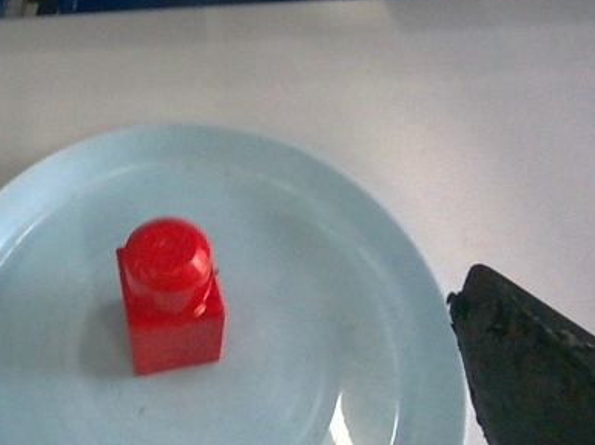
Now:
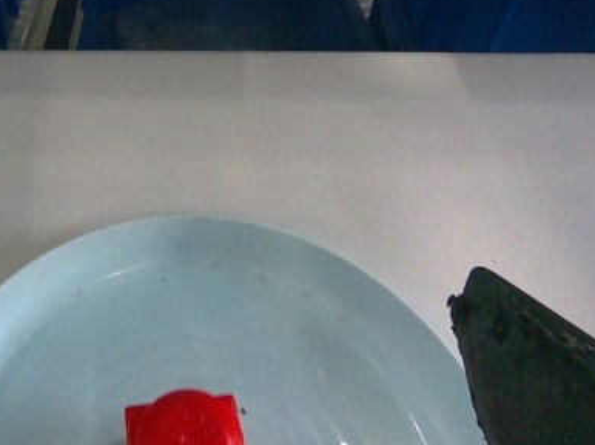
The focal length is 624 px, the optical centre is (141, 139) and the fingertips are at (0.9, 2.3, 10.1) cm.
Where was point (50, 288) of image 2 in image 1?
[47, 189]
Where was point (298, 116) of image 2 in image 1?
[254, 52]
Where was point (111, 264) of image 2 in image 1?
[100, 167]
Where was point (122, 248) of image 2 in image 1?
[108, 153]
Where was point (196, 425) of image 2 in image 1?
[172, 235]
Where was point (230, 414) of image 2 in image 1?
[200, 236]
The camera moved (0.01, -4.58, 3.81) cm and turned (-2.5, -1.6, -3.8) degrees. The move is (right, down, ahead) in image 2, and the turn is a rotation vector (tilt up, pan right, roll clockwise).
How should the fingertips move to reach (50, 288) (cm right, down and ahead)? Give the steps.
In image 1: (47, 189)
Lens distortion: small
Without the rotation = (47, 189) rotated by (2.5, 1.6, 3.8) degrees = (63, 156)
Disparity in y = 156 - 288 = -132 px
Pixels from centre = 156 - 139 = 17 px
Depth = (focal length · move down - pixels from centre · move ahead) / disparity = (624 · (-4.58) - 17 · 3.81) / (-132) = (-2857.92 - 64.77) / (-132) = -2922.69 / (-132) = 22.1 cm
Right of the camera = (x - centre x) · depth / focal length = (50 - 141) · 22.1 / 624 = -3.2 cm
Down from the camera = (y - centre y) · depth / focal length = (288 - 139) · 22.1 / 624 = 5.3 cm
Offset = (right, down, depth) - fingertips = (-3.2, 5.3, 22.1) - (0.9, 2.3, 10.1) = (-4.1, 3.0, 12.0) cm
Between the fingers? no
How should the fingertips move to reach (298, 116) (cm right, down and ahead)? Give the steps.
In image 1: (254, 52)
Lens distortion: small
Without the rotation = (254, 52) rotated by (2.5, 1.6, 3.8) degrees = (279, 32)
Disparity in y = 32 - 116 = -84 px
Pixels from centre = 32 - 139 = -107 px
Depth = (focal length · move down - pixels from centre · move ahead) / disparity = (624 · (-4.58) - (-107) · 3.81) / (-84) = (-2857.92 - (-407.67)) / (-84) = -2450.25 / (-84) = 29.2 cm
Right of the camera = (x - centre x) · depth / focal length = (298 - 141) · 29.2 / 624 = 7.3 cm
Down from the camera = (y - centre y) · depth / focal length = (116 - 139) · 29.2 / 624 = -1.1 cm
Offset = (right, down, depth) - fingertips = (7.3, -1.1, 29.2) - (0.9, 2.3, 10.1) = (6.4, -3.4, 19.1) cm
Between the fingers? no
